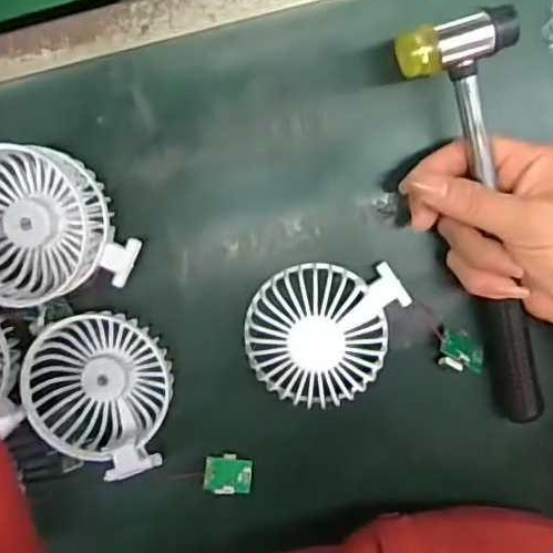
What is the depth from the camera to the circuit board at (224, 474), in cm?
40.3
